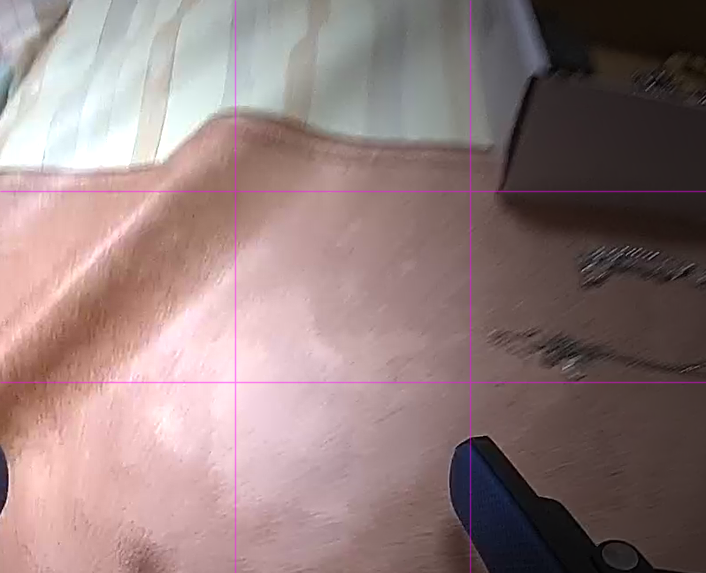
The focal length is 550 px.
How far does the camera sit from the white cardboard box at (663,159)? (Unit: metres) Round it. 0.19
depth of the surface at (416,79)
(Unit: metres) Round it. 0.25
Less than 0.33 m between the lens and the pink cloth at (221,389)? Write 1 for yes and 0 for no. 1
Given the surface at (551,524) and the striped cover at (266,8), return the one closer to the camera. surface at (551,524)
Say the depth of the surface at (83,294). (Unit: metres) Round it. 0.18
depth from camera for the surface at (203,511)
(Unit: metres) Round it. 0.17
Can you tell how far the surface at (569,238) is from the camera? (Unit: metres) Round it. 0.22
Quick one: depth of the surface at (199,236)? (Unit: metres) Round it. 0.20
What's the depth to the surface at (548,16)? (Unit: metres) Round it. 0.21
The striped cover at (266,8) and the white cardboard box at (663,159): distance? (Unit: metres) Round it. 0.22
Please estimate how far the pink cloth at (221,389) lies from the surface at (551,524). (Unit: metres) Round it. 0.13
